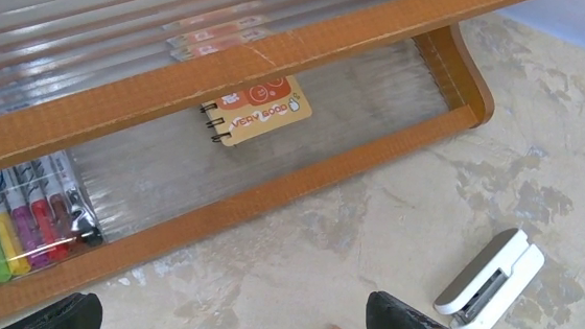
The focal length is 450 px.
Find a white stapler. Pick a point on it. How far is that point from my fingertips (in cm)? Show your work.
Where the fingertips would meet: at (230, 302), depth: about 14.8 cm
White stapler: at (489, 284), depth: about 37.0 cm
Ahead = object depth - fingertip depth = 37.0 - 14.8 = 22.2 cm
Right of the fingertips: about 20.2 cm
Down from the fingertips: about 2.3 cm
Straight-line distance = sqrt(ahead^2 + right^2 + down^2) = sqrt(22.2^2 + 20.2^2 + 2.3^2) = 30.1 cm
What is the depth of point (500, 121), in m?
0.436
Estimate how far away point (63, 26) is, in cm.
20.8
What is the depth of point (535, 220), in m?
0.420
